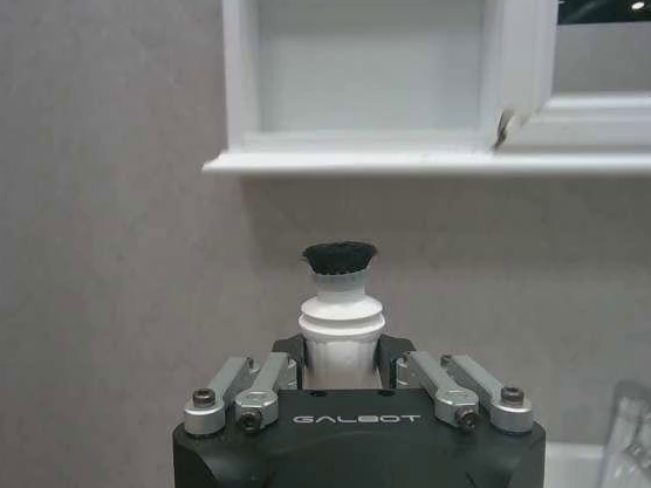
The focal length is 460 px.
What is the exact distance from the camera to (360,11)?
51.5cm

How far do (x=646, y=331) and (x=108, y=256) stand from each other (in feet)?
2.25

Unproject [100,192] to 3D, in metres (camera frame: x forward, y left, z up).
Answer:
(0.587, 0.292, 0.067)

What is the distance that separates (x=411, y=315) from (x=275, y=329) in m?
0.18

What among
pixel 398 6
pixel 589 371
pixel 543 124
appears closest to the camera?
pixel 543 124

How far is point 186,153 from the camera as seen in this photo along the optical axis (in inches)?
22.46

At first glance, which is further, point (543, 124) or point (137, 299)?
point (137, 299)

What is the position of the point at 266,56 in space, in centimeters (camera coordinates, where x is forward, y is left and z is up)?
(53.6, 7.0, 22.1)

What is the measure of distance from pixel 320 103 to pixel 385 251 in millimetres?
195

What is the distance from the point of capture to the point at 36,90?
571mm

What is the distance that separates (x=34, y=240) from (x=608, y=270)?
73.3 cm

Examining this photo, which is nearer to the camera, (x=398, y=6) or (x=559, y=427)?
(x=398, y=6)

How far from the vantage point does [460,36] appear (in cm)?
51.0

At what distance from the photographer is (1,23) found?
1.837ft

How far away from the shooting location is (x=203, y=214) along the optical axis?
58.1 cm

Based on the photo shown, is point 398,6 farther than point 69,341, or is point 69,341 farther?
point 69,341

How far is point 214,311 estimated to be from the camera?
1.974 feet

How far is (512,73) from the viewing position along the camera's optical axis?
1.401ft

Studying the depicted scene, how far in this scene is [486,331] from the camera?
576 millimetres

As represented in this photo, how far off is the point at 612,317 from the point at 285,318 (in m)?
0.41

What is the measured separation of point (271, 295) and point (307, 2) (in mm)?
353

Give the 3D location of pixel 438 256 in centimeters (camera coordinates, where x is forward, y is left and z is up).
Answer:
(56.5, -13.9, -1.6)

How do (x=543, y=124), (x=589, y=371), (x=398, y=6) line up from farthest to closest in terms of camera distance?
1. (x=589, y=371)
2. (x=398, y=6)
3. (x=543, y=124)
